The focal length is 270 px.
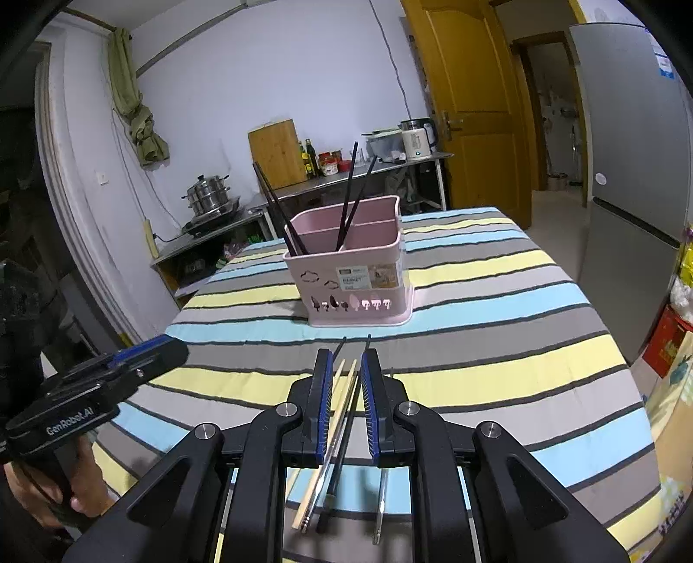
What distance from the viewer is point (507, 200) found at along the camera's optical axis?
5.392 ft

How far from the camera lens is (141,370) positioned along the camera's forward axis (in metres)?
0.120

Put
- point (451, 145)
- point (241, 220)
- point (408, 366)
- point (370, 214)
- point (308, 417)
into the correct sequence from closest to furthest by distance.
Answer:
point (308, 417), point (408, 366), point (370, 214), point (241, 220), point (451, 145)

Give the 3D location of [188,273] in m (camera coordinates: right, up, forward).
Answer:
(-0.965, 0.103, 1.442)

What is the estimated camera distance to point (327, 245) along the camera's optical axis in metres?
0.346

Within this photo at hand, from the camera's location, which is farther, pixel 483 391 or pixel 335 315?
pixel 335 315

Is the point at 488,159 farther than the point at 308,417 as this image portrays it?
Yes

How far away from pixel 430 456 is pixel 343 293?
277 mm

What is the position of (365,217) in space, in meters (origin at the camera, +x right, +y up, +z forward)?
(0.028, 0.101, 0.357)

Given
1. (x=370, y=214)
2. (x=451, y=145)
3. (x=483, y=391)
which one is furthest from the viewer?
(x=451, y=145)

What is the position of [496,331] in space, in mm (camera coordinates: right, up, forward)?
(173, -47, 267)

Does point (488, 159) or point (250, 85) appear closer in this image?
point (250, 85)

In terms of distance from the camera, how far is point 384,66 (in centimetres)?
133.4

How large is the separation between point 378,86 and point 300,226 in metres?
1.686

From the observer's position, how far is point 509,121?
132.9cm

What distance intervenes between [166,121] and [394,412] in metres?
2.055

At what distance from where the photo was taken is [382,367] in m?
0.282

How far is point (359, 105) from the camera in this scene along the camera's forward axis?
4.808 ft

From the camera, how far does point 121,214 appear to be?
3.329ft

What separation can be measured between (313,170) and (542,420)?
1713 mm

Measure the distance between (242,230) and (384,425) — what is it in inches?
56.91

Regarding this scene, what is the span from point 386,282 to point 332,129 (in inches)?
63.48

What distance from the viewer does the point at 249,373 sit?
0.322m
